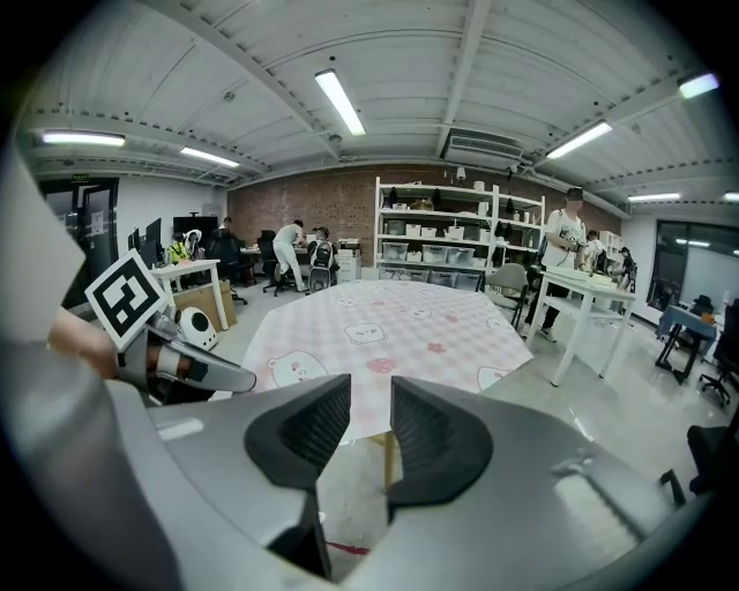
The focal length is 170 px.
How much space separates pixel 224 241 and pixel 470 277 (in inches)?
160.67

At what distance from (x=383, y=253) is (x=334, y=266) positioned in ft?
2.841

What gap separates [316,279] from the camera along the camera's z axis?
109.36 inches

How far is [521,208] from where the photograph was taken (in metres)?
2.619

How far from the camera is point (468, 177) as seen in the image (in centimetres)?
287.7

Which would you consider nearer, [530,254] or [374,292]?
[374,292]

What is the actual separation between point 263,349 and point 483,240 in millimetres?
3330

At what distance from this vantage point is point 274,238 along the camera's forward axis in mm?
3020

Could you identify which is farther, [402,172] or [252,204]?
[252,204]

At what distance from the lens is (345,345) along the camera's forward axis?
1.059ft

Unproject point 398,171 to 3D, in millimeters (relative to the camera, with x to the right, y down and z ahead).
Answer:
(557, -2480, 3120)

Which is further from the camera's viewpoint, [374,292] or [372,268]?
[372,268]

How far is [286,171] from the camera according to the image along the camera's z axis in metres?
3.387

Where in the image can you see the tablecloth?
(393, 323)

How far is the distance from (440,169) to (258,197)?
4.411m

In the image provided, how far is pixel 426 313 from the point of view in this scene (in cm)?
47.0

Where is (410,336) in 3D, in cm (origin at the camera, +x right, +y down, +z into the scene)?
(8.2, 9.2, 35.8)

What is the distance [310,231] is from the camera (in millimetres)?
3723
